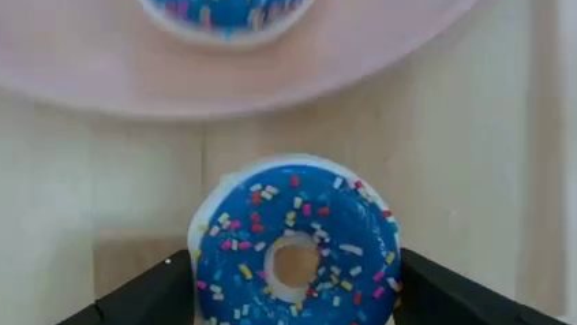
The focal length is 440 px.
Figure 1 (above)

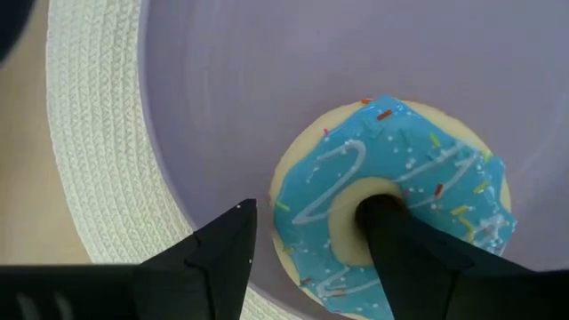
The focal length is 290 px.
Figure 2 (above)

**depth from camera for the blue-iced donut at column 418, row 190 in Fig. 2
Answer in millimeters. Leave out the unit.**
84

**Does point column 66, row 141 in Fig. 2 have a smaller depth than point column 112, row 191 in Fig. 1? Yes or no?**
No.

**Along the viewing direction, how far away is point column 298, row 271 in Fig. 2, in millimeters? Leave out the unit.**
97

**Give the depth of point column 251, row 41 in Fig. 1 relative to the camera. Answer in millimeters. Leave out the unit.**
101

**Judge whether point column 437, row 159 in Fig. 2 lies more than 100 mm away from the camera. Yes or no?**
No.

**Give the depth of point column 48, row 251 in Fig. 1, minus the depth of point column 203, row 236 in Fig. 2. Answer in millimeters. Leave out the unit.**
32

